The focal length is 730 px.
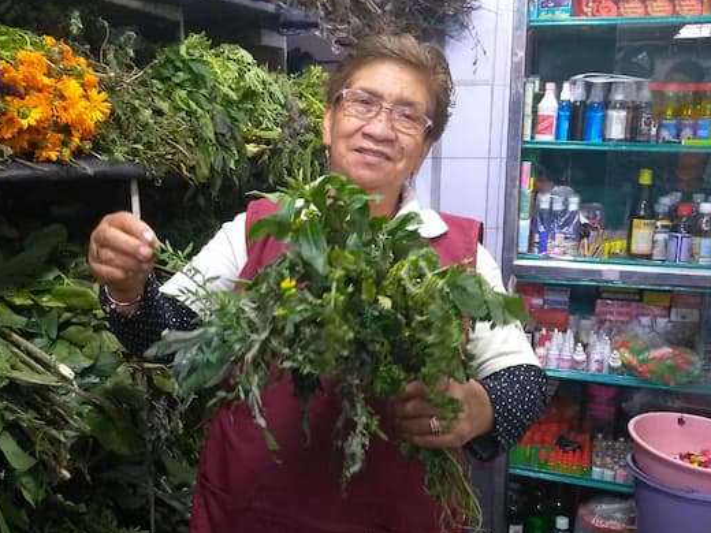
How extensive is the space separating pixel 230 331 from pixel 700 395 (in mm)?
2348

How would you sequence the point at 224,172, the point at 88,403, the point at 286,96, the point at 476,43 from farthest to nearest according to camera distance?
the point at 476,43 → the point at 286,96 → the point at 224,172 → the point at 88,403

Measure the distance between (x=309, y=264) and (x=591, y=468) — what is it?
2301 millimetres

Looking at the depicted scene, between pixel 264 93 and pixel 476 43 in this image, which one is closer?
pixel 264 93

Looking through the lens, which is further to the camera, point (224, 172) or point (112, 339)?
point (224, 172)

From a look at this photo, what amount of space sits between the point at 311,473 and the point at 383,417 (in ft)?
0.57

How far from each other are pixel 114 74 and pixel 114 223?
68 centimetres

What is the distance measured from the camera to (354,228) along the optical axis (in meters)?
0.99

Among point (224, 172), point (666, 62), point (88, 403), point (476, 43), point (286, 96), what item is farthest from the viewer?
point (476, 43)

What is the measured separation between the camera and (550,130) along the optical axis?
277 cm

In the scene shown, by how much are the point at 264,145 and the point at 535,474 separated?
1.70 m

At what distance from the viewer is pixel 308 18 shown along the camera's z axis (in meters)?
2.31

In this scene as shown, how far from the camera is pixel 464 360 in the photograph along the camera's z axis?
107 cm

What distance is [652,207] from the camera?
279 centimetres

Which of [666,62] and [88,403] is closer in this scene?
[88,403]

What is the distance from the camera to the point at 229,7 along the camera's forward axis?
2.13 m

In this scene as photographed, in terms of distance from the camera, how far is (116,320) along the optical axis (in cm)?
121

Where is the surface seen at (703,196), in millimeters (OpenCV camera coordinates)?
(1229, -247, 2702)

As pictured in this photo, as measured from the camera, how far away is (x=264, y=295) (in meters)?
0.92

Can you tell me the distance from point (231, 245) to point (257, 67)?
984 mm

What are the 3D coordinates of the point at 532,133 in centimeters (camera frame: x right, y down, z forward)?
(65, -49, 279)

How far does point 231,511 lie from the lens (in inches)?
51.9

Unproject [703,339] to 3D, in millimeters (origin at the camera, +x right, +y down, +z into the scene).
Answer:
(1270, 270, 2769)
